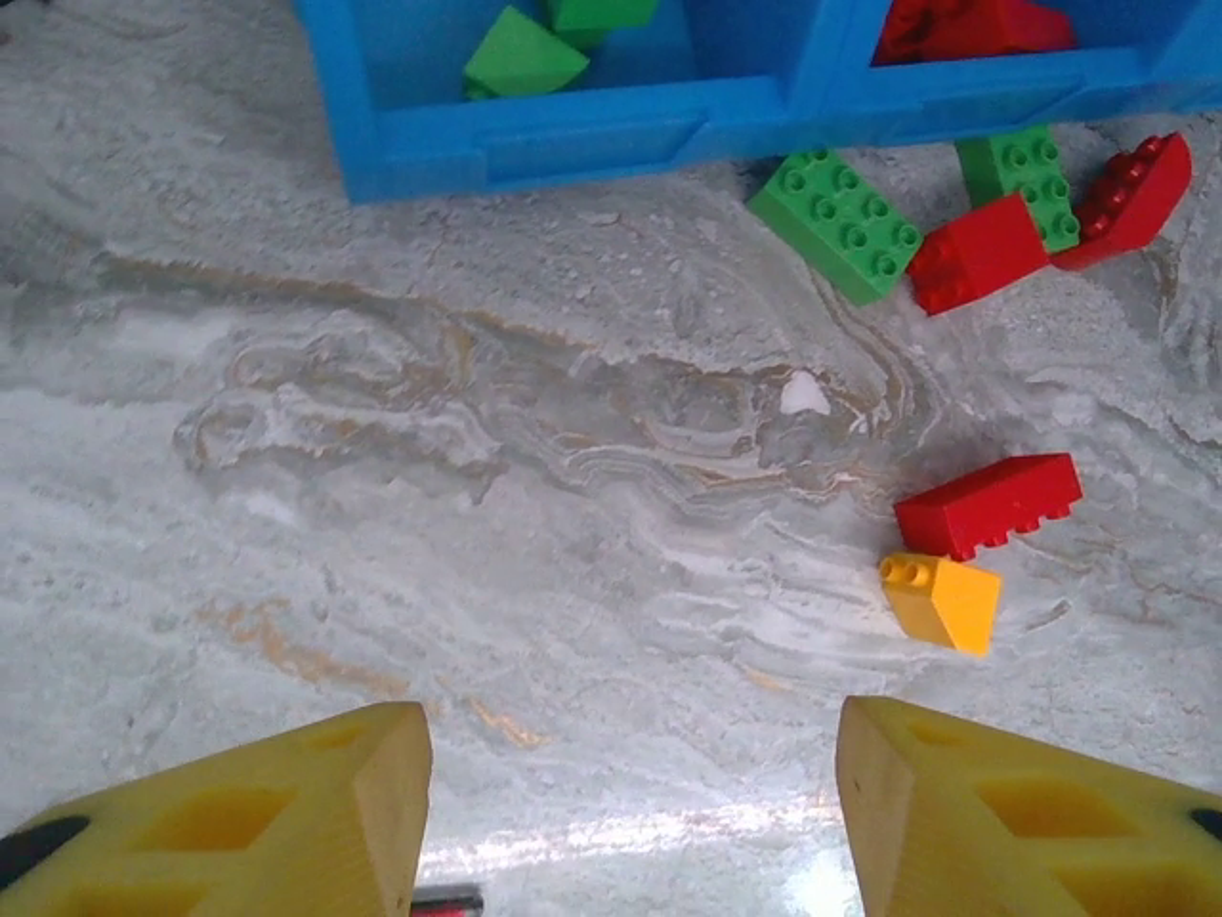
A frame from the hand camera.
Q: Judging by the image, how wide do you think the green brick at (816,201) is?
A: 36 millimeters
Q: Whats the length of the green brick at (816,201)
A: 61 millimeters
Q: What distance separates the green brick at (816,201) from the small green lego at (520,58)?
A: 119 millimeters
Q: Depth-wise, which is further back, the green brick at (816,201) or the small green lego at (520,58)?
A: the green brick
